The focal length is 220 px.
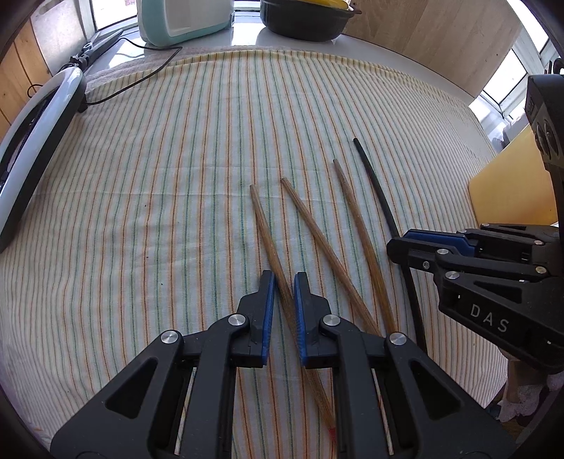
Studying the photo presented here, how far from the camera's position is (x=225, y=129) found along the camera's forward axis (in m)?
0.159

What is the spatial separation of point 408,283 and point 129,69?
0.391m

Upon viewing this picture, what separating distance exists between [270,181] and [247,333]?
0.102m

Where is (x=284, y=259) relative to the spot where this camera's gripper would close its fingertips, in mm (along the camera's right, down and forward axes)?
(2, -12, 1)

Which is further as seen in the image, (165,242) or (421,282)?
(421,282)

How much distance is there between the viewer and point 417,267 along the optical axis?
0.371 ft

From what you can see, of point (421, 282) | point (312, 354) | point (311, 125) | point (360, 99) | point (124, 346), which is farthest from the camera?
point (360, 99)

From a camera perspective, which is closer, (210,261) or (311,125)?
(210,261)

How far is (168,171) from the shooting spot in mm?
138

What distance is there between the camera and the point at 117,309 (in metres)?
0.100

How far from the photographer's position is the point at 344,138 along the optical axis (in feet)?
0.585

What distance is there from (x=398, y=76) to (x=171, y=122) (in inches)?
13.64

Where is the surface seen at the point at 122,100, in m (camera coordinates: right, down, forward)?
(-0.170, -0.130, 0.156)

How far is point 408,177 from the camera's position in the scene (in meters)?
0.177

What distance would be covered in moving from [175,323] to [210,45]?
13.16 inches

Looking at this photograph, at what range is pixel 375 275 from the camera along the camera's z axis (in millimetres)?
137

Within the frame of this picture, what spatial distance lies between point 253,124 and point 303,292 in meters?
0.136

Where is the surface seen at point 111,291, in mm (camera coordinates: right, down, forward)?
(-111, 44, 103)

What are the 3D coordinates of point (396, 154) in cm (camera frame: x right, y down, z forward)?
(11.2, -6.8, 18.5)

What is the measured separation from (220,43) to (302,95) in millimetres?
174

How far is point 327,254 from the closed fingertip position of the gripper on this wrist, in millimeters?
33

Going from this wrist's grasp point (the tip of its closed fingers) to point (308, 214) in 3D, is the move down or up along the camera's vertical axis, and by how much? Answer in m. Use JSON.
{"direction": "up", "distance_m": 0.040}

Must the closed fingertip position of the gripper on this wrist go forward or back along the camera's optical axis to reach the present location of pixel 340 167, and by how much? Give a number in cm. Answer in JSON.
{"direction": "forward", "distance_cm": 3.0}

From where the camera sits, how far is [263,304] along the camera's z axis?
91 millimetres

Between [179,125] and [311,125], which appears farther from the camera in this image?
[311,125]

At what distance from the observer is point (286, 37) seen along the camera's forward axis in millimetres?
259

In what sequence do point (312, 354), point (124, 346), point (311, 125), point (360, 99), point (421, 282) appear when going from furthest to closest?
point (360, 99)
point (311, 125)
point (421, 282)
point (124, 346)
point (312, 354)
